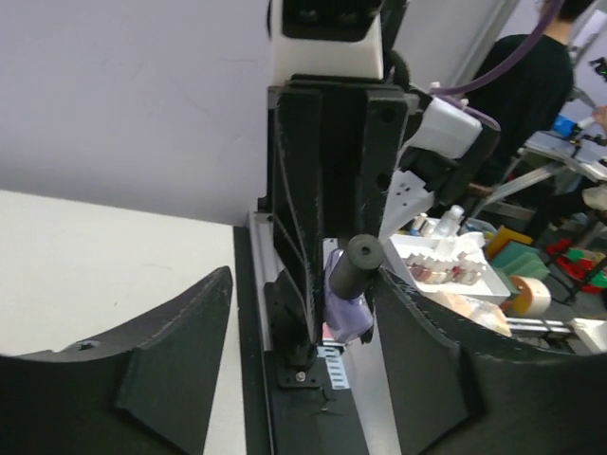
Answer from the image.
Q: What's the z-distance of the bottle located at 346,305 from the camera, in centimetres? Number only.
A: 16.6
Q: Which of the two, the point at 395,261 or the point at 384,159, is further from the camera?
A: point at 395,261
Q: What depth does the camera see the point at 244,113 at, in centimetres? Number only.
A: 67.5
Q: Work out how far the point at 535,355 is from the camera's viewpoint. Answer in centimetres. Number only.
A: 6.4
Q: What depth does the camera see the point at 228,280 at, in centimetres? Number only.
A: 14.9
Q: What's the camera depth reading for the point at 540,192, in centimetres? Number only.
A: 311.8
